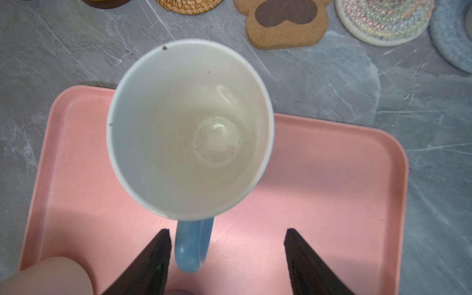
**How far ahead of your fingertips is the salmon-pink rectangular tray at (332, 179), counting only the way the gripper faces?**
about 77 millimetres

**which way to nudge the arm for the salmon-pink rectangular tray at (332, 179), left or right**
right

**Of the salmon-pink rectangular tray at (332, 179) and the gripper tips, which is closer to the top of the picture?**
the salmon-pink rectangular tray at (332, 179)

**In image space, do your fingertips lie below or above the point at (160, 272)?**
above

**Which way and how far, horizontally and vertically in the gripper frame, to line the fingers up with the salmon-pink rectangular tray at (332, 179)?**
right 109 millimetres, down 23 millimetres

